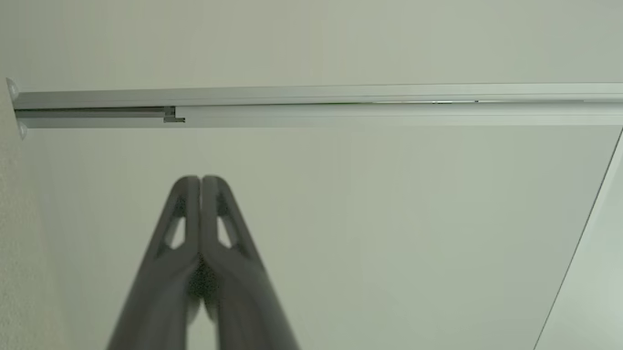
The depth of the point at (x=35, y=255) is 37.8 centimeters.
Between the point at (x=621, y=269) and the point at (x=46, y=20), the one that comes first in depth is the point at (x=46, y=20).
Subtracting the depth of the point at (x=145, y=47) from that of the point at (x=82, y=236) gives 13.6 centimeters.
